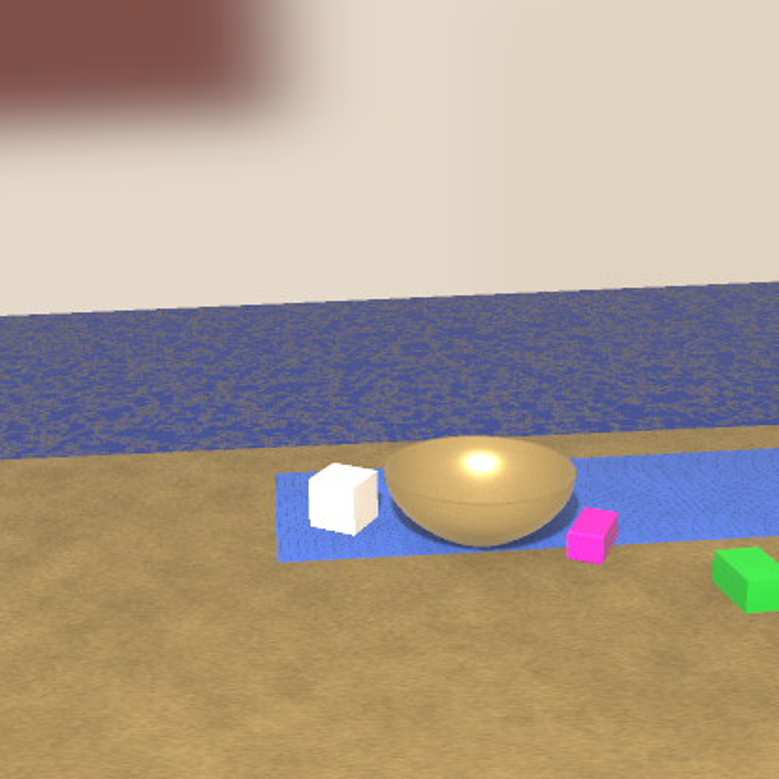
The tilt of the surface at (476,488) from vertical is 50 degrees.
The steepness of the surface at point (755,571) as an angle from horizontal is 1 degree.
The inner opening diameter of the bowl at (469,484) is 0.192 metres.
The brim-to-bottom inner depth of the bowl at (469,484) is 0.064 metres.
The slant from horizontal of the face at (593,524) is 0 degrees.
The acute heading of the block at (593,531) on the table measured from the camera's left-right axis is 67 degrees.
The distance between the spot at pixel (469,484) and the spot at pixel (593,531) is 0.182 metres.
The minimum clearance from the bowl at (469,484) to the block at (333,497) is 0.015 metres.
